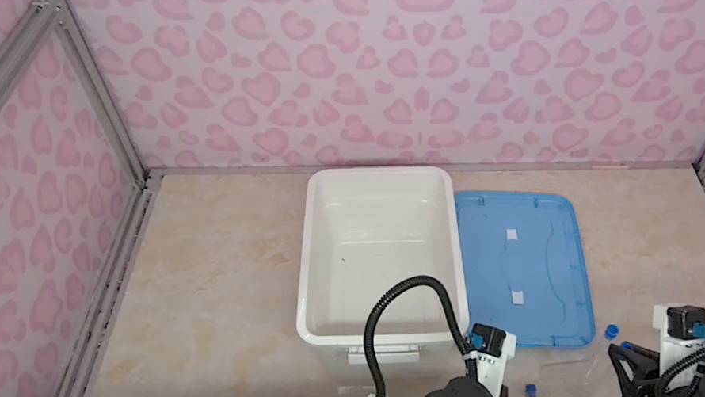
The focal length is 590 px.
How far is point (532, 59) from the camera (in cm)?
107.9
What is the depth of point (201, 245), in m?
1.122
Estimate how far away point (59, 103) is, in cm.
100.6
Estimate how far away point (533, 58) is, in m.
1.079
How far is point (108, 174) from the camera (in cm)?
118.1
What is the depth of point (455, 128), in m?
1.193
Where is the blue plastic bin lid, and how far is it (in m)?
(524, 275), 1.063 m
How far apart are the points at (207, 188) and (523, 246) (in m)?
0.639
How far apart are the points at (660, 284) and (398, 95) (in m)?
0.588
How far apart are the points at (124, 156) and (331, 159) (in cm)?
41.7
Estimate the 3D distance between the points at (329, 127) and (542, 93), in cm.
42.0
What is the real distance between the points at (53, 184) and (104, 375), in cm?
33.1
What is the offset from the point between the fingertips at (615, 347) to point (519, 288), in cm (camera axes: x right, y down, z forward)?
-5.5, -3.7, 30.4
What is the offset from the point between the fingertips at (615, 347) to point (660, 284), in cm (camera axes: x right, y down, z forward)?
19.8, -4.3, 31.4
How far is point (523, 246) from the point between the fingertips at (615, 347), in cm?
37.4
